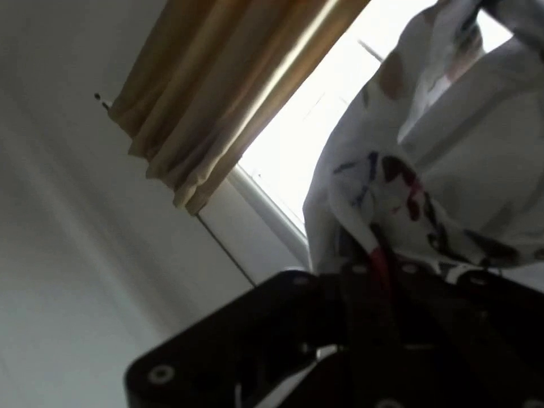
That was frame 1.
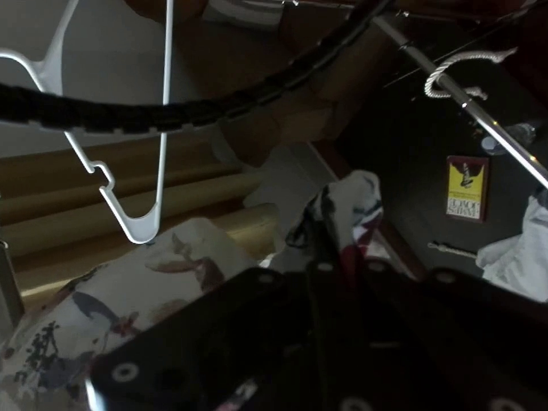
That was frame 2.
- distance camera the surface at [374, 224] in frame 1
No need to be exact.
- 15 cm, roughly.
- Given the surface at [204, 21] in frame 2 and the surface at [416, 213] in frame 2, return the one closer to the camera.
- Should be the surface at [416, 213] in frame 2.
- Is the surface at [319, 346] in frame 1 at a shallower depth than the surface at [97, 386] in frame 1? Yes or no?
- yes
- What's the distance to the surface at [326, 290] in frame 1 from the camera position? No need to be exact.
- 12 cm, roughly.
